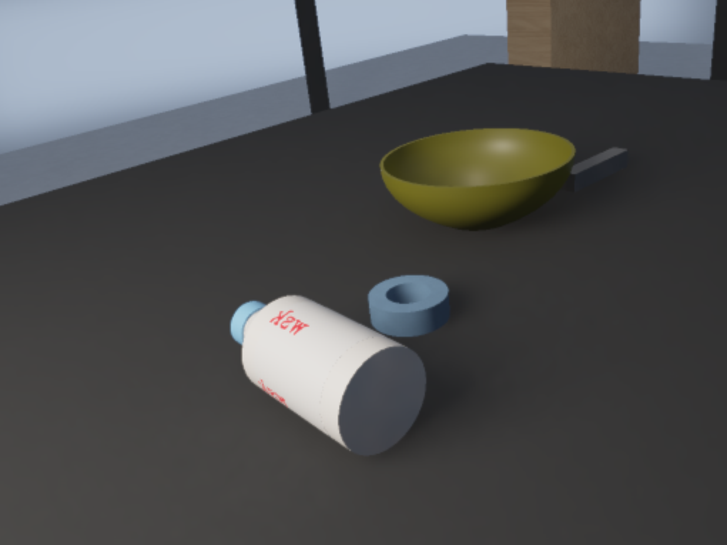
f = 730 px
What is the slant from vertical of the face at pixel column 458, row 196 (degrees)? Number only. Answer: 9
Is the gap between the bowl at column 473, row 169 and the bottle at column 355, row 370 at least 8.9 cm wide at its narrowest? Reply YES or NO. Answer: YES.
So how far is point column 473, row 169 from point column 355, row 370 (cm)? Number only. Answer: 41.2
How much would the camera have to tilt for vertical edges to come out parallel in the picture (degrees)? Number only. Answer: 25
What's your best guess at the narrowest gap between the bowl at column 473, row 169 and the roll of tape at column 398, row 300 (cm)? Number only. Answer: 8.3
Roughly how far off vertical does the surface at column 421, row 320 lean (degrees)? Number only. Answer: 0
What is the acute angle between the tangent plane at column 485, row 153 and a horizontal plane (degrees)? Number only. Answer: 59
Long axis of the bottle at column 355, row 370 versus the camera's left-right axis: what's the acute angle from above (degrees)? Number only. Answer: 50
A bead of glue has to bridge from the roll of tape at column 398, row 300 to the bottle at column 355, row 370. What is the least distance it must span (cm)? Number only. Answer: 4.9
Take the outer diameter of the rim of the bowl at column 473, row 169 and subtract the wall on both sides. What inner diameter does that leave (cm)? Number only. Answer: 16.7
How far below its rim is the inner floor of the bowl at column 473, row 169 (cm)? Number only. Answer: 5.8
